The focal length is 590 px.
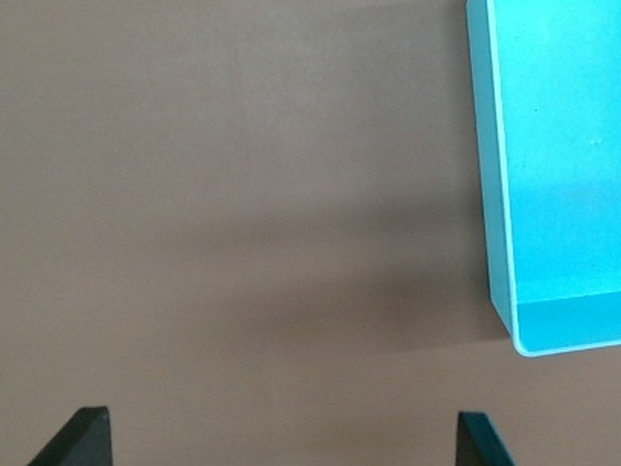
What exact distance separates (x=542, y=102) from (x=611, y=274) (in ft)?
0.606

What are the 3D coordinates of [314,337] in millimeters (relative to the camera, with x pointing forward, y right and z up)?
(585, 4, -102)

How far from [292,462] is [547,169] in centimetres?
38.6

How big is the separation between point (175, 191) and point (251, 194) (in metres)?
0.072

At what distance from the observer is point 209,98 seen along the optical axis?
1.795ft

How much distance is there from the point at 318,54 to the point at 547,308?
325mm

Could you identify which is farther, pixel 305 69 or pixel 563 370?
pixel 563 370

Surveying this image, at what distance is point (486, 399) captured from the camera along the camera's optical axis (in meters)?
0.594

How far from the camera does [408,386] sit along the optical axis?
23.32 inches

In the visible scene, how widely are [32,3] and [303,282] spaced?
1.178ft

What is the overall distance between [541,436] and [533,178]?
26.3 centimetres

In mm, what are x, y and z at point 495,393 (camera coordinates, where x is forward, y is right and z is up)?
(592, 186, -162)

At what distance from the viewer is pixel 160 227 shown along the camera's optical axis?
56.9cm

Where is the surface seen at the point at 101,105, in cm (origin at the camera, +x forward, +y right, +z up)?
(55.0, -19.5, 11.9)

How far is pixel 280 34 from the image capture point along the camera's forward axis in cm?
53.6

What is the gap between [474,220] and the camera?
564 mm

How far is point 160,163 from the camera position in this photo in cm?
55.8

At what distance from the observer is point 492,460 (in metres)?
0.123

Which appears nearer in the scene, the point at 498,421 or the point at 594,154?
the point at 594,154

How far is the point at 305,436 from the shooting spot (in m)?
0.603
